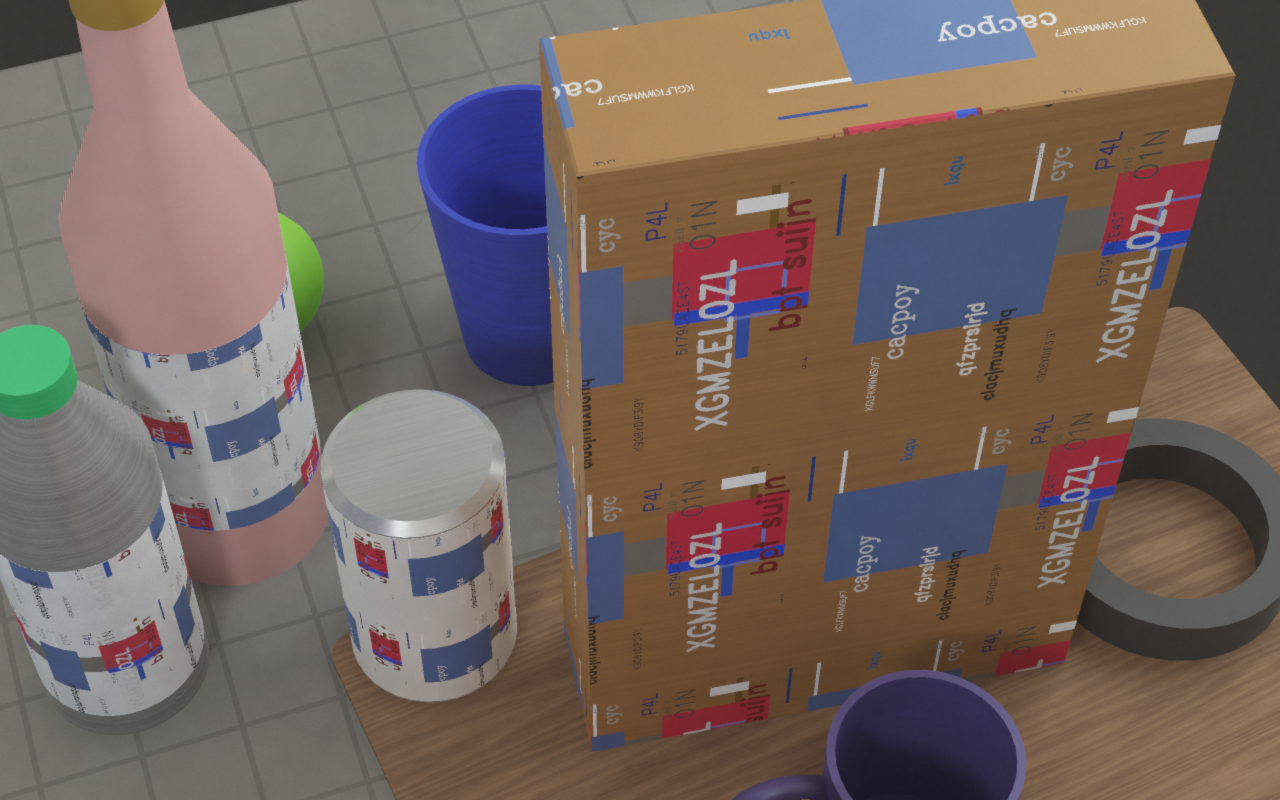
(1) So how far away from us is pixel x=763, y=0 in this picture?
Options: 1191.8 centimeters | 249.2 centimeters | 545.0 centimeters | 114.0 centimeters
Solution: 114.0 centimeters
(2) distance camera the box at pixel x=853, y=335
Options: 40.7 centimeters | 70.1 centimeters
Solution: 70.1 centimeters
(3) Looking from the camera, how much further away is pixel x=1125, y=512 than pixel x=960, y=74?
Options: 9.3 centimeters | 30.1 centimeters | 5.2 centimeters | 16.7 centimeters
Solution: 30.1 centimeters
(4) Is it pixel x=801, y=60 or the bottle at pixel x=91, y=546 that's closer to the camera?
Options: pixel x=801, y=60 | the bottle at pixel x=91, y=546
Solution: pixel x=801, y=60
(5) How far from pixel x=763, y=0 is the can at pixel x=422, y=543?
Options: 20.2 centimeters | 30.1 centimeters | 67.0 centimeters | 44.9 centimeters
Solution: 44.9 centimeters
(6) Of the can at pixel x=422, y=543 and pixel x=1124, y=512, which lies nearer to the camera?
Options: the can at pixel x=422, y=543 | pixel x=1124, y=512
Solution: the can at pixel x=422, y=543
